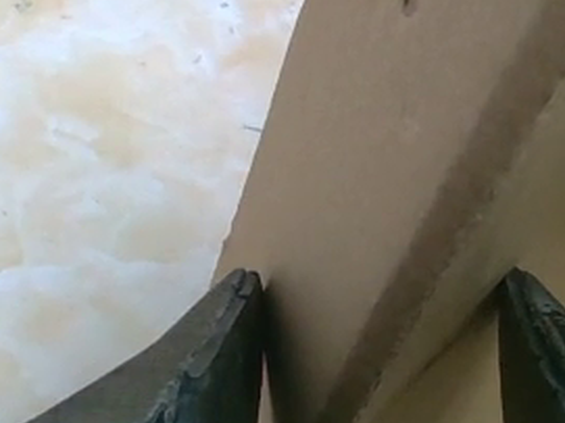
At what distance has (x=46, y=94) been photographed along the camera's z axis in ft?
0.899

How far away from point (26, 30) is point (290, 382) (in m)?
0.181

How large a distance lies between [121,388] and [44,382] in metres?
0.133

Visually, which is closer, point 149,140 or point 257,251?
point 257,251

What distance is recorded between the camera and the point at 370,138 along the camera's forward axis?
0.128 meters

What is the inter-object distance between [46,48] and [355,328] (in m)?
0.190

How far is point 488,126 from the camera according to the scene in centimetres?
9.9

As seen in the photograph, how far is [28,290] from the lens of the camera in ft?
0.772

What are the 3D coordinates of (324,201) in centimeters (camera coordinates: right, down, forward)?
(0.7, -0.2, 14.3)

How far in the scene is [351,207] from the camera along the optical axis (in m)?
0.132

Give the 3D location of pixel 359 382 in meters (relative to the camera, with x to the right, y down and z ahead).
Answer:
(0.011, 0.024, 0.127)

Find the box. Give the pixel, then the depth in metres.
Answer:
(440, 96), 0.109 metres

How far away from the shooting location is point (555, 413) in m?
0.088

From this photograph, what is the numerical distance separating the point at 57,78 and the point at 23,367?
0.312 feet

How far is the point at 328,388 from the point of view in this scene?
13.3 centimetres

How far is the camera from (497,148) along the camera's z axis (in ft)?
0.325

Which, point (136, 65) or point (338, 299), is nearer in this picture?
point (338, 299)

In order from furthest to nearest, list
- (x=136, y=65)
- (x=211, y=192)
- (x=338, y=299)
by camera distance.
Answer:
(x=136, y=65)
(x=211, y=192)
(x=338, y=299)
